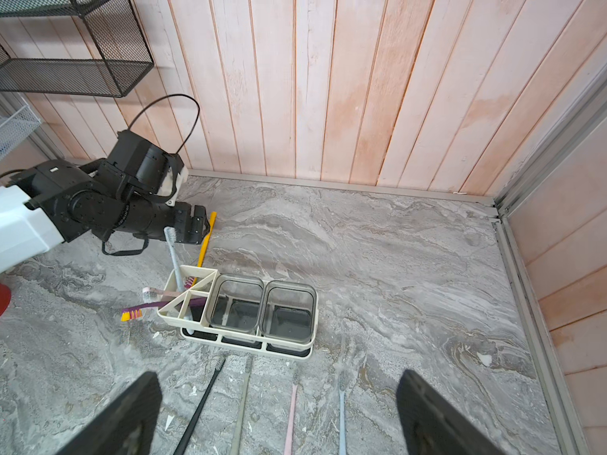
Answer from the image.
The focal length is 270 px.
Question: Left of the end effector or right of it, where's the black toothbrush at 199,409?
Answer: left

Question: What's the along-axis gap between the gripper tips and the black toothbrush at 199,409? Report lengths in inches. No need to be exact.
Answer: 8 inches

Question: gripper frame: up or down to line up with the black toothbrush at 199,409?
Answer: down

